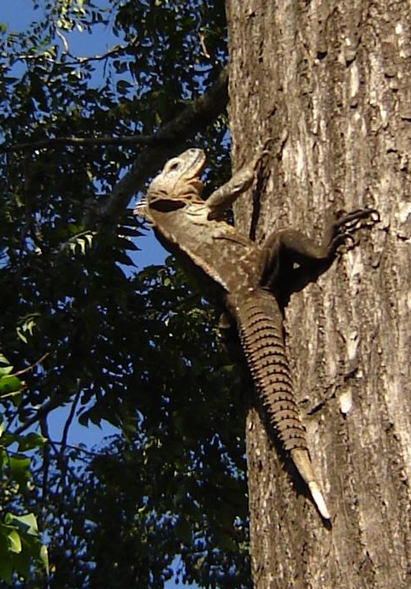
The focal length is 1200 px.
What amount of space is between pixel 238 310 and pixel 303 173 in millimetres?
648

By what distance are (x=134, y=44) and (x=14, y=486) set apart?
321 cm

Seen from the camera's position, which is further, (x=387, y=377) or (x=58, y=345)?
(x=58, y=345)

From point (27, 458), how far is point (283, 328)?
174 cm

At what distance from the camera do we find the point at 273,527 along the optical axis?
214cm

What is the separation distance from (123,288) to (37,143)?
177cm

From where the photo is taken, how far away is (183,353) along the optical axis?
6.58 metres

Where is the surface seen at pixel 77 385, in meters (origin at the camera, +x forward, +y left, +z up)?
(6.11, 0.65, -0.46)

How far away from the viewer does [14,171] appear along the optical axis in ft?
25.7

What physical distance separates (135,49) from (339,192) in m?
6.47

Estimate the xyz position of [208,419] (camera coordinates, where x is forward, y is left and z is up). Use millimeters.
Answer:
(6423, -19, -666)

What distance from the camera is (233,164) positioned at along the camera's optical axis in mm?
2742

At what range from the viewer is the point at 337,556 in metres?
1.93

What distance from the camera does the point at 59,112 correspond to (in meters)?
8.43

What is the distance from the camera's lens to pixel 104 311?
251 inches

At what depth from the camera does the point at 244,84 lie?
2.60 meters

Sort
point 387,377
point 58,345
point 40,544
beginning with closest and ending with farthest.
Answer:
point 387,377 → point 40,544 → point 58,345

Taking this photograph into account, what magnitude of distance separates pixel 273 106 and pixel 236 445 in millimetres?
4479

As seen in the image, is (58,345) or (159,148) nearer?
(58,345)

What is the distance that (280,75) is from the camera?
243 centimetres

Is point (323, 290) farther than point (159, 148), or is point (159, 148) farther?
point (159, 148)

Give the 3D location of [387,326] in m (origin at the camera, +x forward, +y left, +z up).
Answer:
(1.98, -0.30, -0.05)

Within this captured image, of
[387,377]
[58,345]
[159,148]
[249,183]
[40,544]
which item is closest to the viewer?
[387,377]
